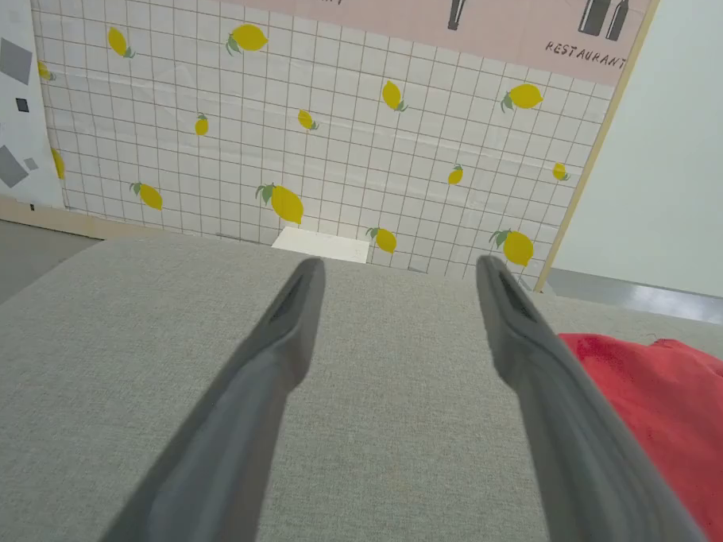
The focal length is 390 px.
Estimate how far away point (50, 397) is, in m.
0.247
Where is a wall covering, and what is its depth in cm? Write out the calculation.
Location: (357, 103)
Endpoints: (48, 127), (598, 127)
Size in pixels = 598 - 48 = 550 px
Actual size ≈ 127.6 cm
Distance = focal length · actual size / size in pixels = 390 · 127.6 / 550 = 90.5 cm
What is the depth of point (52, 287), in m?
0.352
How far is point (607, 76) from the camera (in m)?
0.821
